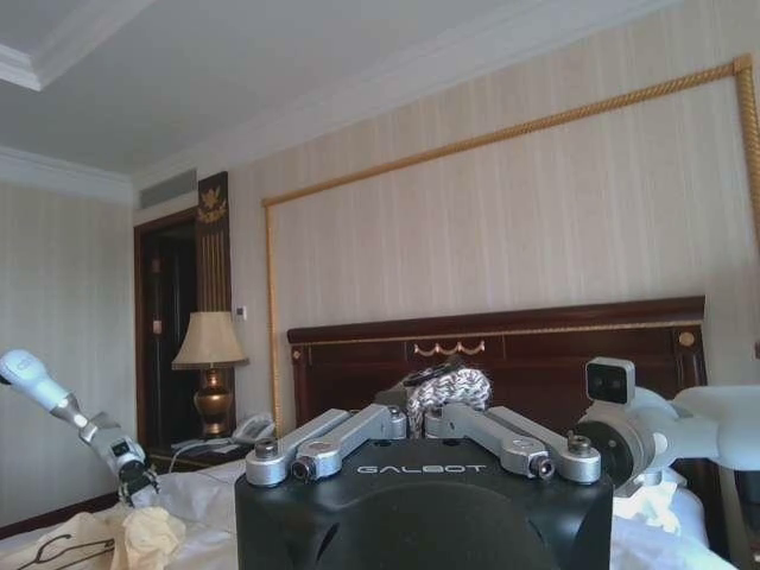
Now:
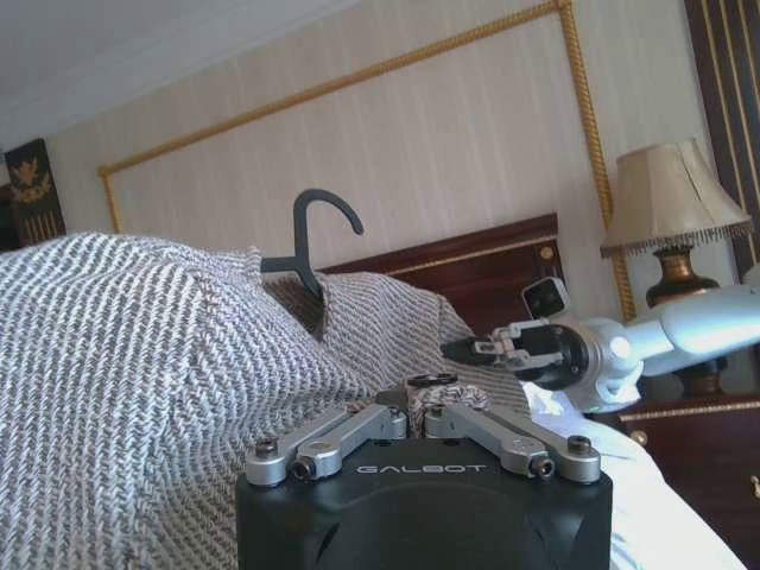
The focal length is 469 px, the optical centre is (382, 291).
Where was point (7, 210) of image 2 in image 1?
[192, 227]
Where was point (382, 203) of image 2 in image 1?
[509, 261]
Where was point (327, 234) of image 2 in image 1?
[450, 284]
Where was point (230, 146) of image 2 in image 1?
[373, 191]
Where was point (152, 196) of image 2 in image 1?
[301, 229]
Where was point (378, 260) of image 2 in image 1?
[496, 318]
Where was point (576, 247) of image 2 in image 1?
[726, 338]
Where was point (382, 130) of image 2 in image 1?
[519, 188]
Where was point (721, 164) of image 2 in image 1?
out of view
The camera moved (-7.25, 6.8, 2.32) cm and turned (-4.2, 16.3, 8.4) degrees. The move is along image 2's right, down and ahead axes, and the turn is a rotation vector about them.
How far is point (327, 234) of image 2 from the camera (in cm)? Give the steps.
Same point in image 1: (450, 284)
Lens distortion: small
Without the rotation = (450, 284) rotated by (4.2, -16.3, -8.4) degrees = (312, 249)
Disparity in x = 312 - 327 = -15 px
Pixels from centre = 312 - 382 = -70 px
Depth = (focal length × move right - pixels from centre × move ahead) / disparity = (469 × (-7.25) - (-70) × 2.32) / (-15) = (-3400.25 - (-162.4)) / (-15) = -3237.85 / (-15) = 215.9 cm
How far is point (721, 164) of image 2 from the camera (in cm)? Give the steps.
Same point in image 1: out of view, so can't triangulate
Estimated depth ≈ 165.3 cm
